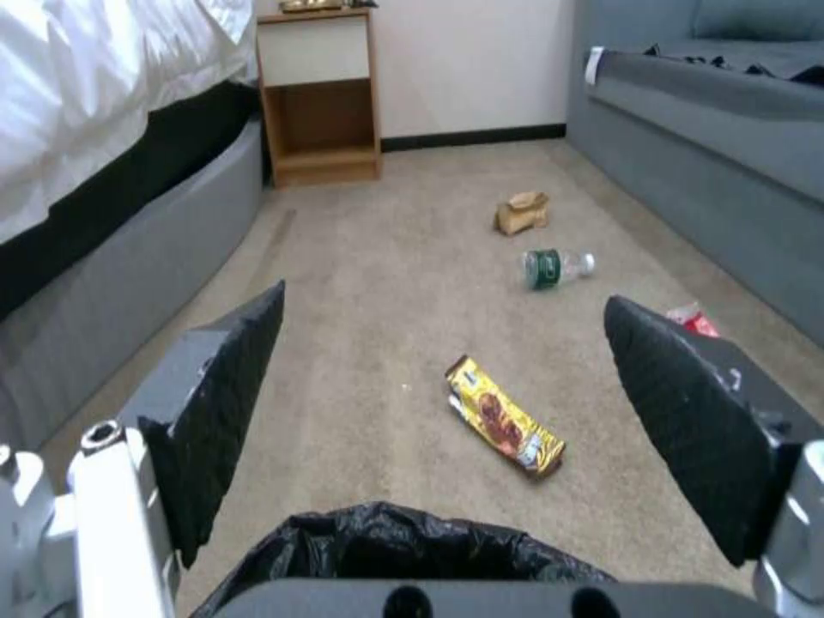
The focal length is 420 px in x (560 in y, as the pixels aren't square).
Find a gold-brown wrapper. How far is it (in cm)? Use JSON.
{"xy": [505, 427], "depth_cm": 62.3}
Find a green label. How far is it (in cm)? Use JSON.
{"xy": [554, 265], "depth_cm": 89.6}
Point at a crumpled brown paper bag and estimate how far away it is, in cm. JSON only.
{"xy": [521, 211], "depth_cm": 115.6}
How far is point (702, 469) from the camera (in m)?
0.09
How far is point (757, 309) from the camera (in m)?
0.83
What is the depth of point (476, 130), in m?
1.84
